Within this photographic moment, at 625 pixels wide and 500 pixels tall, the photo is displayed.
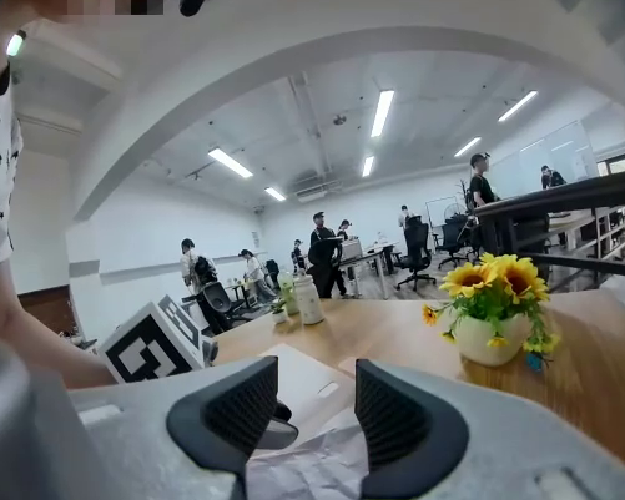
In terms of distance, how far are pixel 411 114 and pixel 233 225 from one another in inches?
197.78

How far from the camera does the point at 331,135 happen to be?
3.875 metres

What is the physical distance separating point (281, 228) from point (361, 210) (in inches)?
96.50

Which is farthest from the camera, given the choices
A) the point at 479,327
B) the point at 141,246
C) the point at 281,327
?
the point at 141,246

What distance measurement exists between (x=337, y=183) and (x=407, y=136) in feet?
7.685

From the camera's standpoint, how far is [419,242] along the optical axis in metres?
2.625

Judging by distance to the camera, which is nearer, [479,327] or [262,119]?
[479,327]

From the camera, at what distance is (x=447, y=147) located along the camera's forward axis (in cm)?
463.6

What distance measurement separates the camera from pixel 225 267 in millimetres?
4184

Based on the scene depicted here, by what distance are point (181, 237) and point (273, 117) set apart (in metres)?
2.736

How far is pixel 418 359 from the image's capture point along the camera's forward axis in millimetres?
287

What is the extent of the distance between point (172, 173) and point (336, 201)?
418.6cm

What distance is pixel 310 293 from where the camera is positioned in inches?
23.88

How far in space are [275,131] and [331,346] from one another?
3.779 metres

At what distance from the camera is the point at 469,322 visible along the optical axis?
22.3 centimetres

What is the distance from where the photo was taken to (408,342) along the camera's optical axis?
352 millimetres

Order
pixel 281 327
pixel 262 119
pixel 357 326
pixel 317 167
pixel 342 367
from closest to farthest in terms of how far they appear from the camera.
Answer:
1. pixel 342 367
2. pixel 357 326
3. pixel 281 327
4. pixel 262 119
5. pixel 317 167

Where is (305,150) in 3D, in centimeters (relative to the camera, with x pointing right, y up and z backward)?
(-17.6, 232.8, -416.3)

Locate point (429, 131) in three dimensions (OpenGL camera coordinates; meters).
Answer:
(2.972, 3.108, -4.006)

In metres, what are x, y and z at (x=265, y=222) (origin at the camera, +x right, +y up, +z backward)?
(-1.489, 0.875, -5.842)

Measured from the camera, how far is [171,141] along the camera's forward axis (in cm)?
237.7

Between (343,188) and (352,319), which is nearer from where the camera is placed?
(352,319)

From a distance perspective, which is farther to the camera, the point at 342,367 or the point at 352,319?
the point at 352,319
